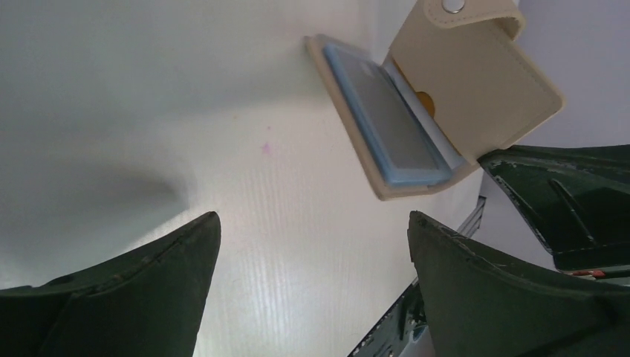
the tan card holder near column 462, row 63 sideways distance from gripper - right by 83 millimeters
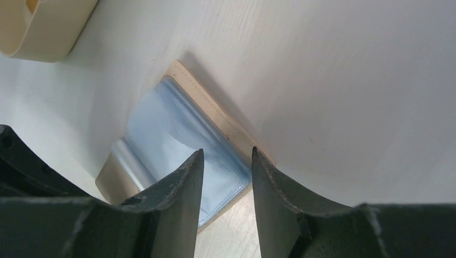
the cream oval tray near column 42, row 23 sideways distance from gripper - left by 159 millimeters
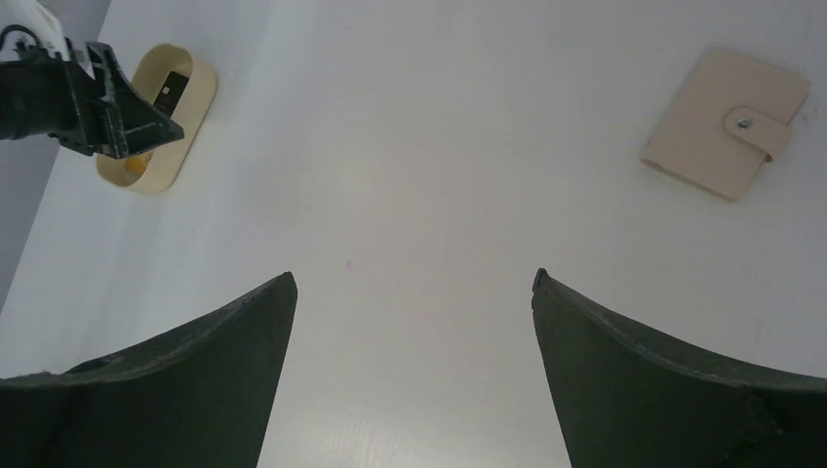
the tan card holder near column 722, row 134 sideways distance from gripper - right by 242 millimeters
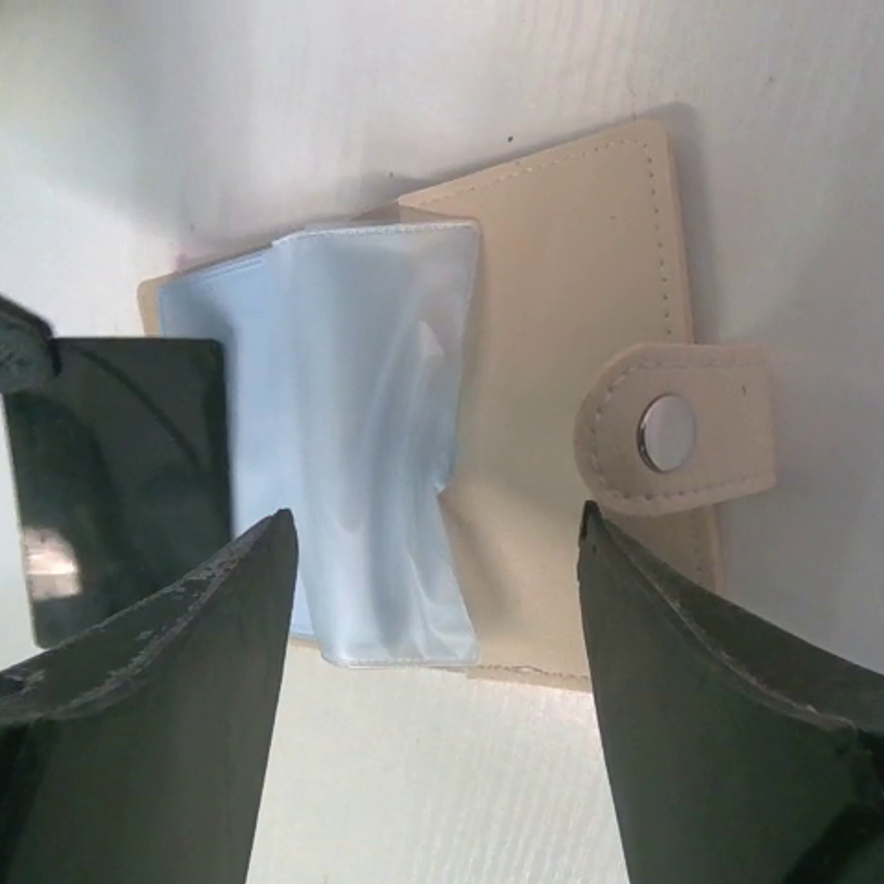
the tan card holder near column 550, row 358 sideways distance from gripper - right by 22 millimeters
